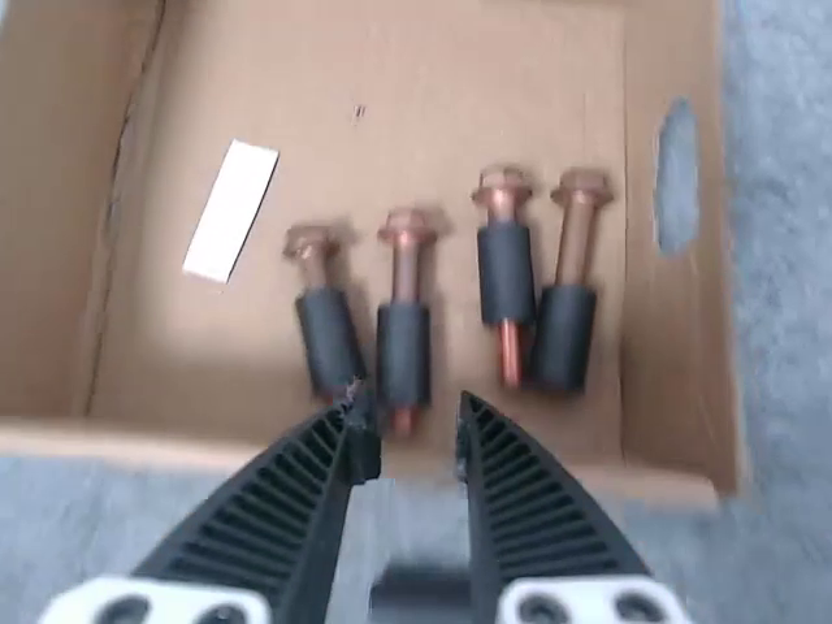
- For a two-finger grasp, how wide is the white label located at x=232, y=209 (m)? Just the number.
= 0.019
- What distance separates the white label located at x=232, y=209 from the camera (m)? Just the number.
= 0.214
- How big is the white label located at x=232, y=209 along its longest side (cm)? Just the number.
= 5.3
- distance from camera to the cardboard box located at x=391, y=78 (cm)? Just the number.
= 22.5
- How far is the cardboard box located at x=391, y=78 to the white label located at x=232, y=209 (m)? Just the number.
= 0.079
